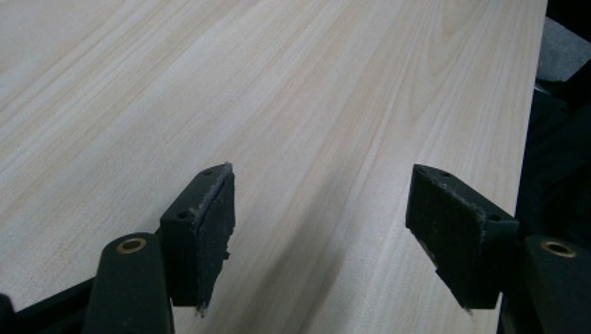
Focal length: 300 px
**Checking: how far is the spot at pixel [558, 134] from my camera right now (centimetres)? Number only.**
28.2

**Depth to the spot at pixel [89, 213], please. (Unit: centimetres) Number only.**
11.4

**depth from camera for the spot at pixel [462, 123]
(Unit: centimetres) Number only.**
17.6

**what's the gap in depth from the spot at pixel [425, 116] to the spot at pixel [540, 157]
(Unit: centimetres) Number only.**
9.5

